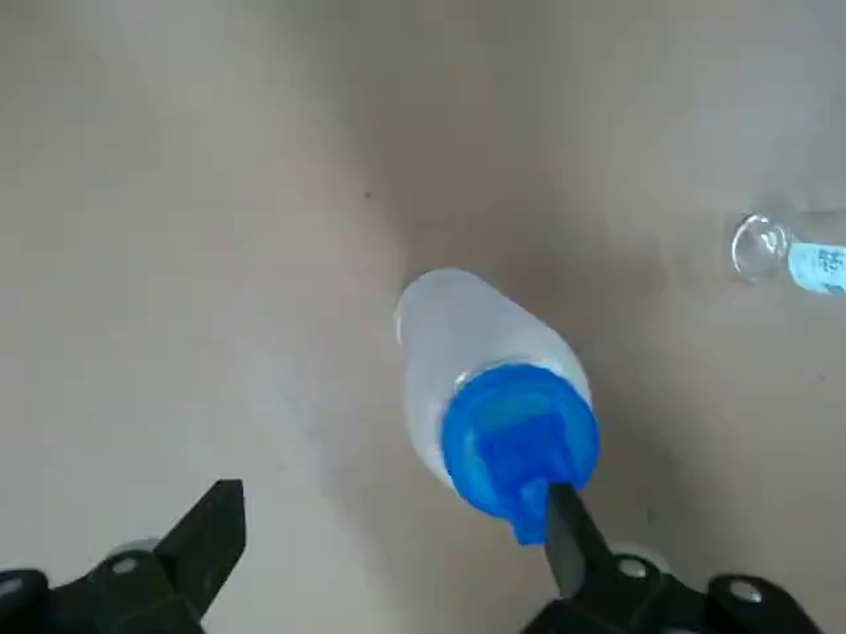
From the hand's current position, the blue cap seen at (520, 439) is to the right.
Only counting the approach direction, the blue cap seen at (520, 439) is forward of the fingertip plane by 0.9 in.
